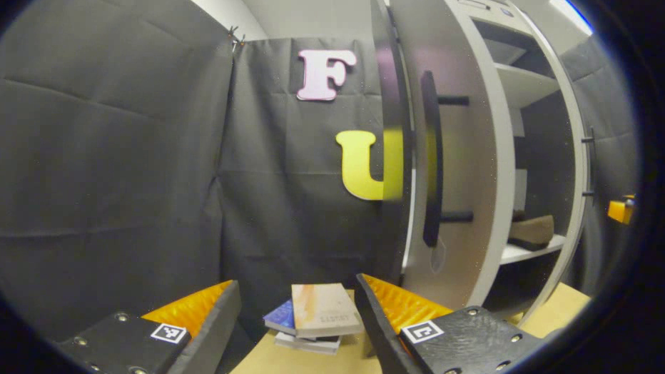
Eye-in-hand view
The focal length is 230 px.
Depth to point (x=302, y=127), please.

I'd say 0.982 m.

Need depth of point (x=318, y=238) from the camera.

I'd estimate 0.997 m.

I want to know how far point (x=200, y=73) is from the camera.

It's about 0.754 m away.

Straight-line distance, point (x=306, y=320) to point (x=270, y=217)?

Best guess: 0.539 m.

